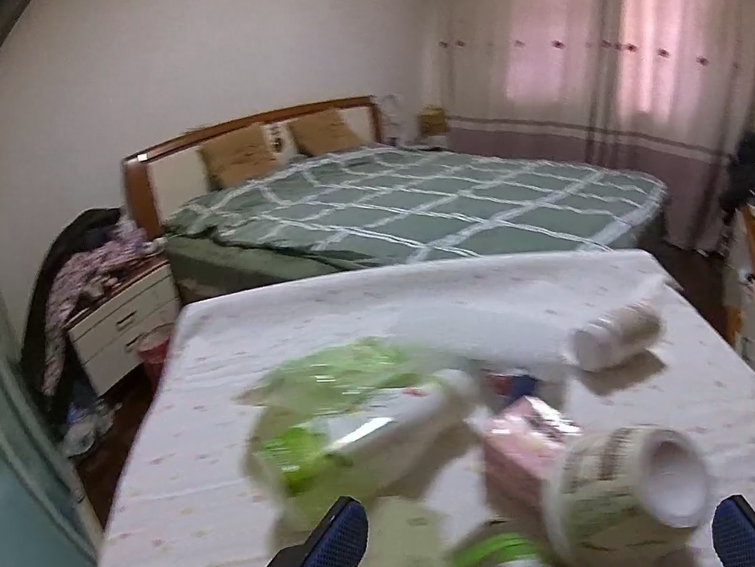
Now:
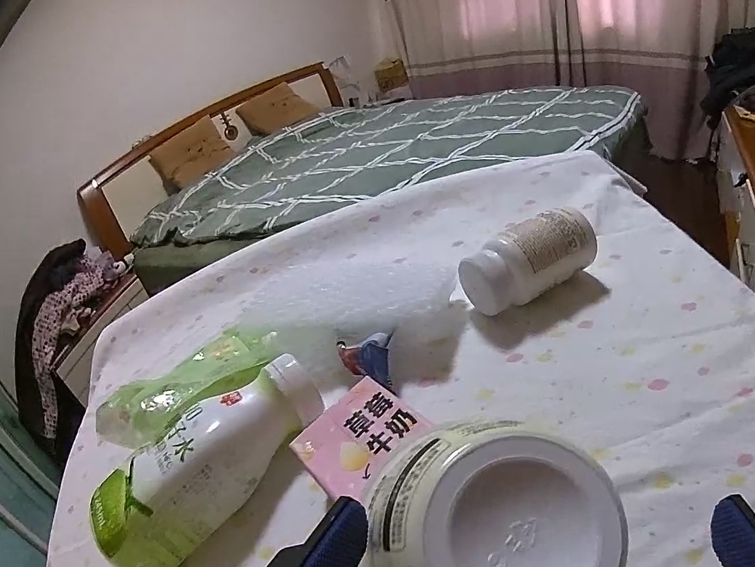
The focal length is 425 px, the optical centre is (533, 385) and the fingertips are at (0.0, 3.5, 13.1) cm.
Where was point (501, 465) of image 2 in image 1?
[665, 443]
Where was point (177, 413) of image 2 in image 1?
[366, 394]
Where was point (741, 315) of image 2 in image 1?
[753, 393]
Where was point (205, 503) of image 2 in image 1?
[385, 467]
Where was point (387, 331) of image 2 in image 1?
[523, 368]
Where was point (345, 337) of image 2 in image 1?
[484, 366]
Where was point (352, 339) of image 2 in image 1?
[491, 369]
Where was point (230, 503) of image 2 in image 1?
[398, 472]
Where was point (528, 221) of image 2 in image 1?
[621, 309]
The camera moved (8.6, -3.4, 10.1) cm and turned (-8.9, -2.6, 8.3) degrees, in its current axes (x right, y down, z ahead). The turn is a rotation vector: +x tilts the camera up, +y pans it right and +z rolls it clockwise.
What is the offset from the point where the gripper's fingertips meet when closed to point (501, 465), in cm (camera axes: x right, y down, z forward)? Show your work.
Same point in image 1: (665, 443)
Lens distortion: small
With the camera's turn undone = (665, 443) rotated by (8.9, 2.6, -8.3) degrees = (688, 356)
Shift in x = 688 − 501 = 187 px
Pixels from centre = 688 − 533 = 155 px
Depth = (focal length × move right − pixels from centre × move ahead) ÷ shift = (425 × 8.6 − 155 × 10.1) ÷ 187 = (3655 − 1565.5) ÷ 187 = 2089.5 ÷ 187 = 11.2 cm
Right of the camera = (x − centre x) × depth ÷ focal length = (501 − 533) × 11.2 ÷ 425 = -0.8 cm
Down from the camera = (y − centre y) × depth ÷ focal length = (465 − 385) × 11.2 ÷ 425 = 2.1 cm
From the fingertips = (right, down, depth) − fingertips = (-0.8, 2.1, 11.2) − (0.0, 3.5, 13.1) = (-0.8, -1.4, -1.9) cm
Between the fingers? maybe
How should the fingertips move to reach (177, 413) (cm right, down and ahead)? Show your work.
Same point in image 1: (366, 394)
Lens distortion: too large to triangulate
Depth by eye ≈ 16.2 cm
Right of the camera ≈ -18.4 cm
Down from the camera ≈ 1.4 cm
From the fingertips = (right, down, depth) − fingertips = (-18.4, 1.4, 16.2) − (0.0, 3.5, 13.1) = (-18.4, -2.1, 3.1) cm
Between the fingers? no
